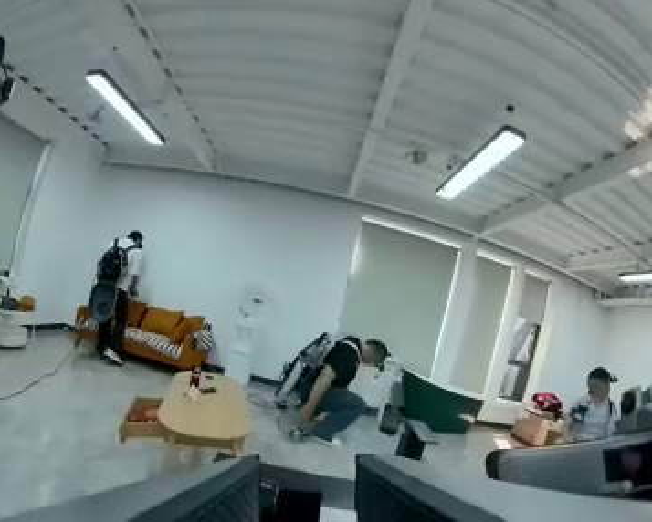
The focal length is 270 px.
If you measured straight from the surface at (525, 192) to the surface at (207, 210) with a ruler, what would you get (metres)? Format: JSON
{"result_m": 3.94}
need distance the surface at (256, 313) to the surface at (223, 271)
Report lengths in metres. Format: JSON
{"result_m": 0.78}
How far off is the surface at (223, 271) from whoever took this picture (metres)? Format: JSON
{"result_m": 3.60}
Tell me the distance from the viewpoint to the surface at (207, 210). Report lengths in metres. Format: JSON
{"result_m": 3.72}
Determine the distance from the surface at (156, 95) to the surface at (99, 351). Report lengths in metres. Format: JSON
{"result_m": 2.86}
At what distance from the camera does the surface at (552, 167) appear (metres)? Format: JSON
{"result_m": 2.21}
